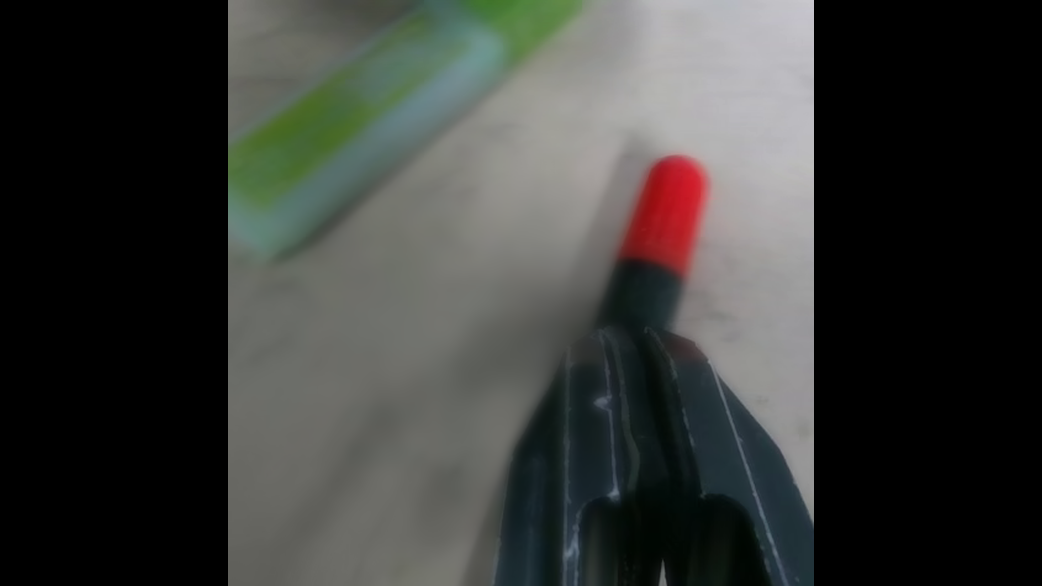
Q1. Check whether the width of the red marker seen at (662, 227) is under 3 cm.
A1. yes

